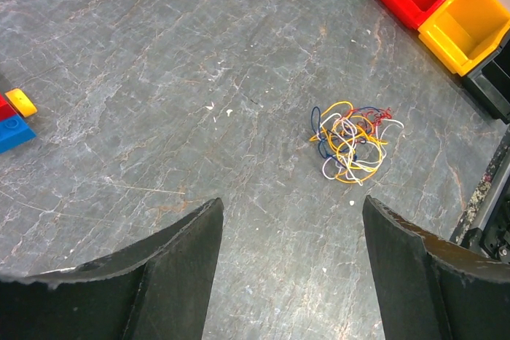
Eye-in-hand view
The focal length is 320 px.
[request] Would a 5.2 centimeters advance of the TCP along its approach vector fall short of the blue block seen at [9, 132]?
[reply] yep
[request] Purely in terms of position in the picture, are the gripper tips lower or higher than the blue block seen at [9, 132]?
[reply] lower
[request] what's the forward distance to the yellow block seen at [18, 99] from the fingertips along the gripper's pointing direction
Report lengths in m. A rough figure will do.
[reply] 0.17 meters
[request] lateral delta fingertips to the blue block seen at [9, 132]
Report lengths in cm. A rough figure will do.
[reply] left by 25 centimeters
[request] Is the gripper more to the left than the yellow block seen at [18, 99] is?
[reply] nope
